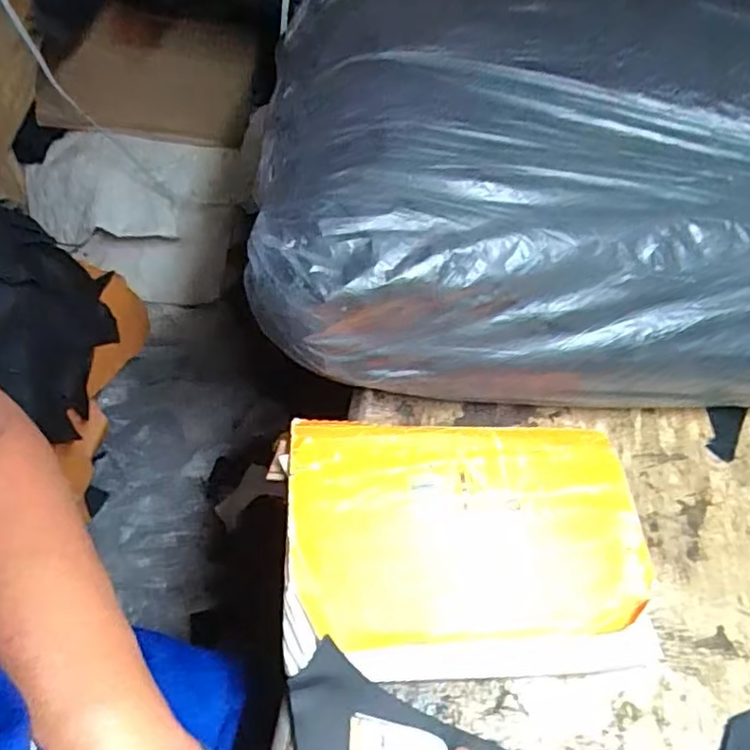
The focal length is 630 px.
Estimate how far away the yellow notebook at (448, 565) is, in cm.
35.3
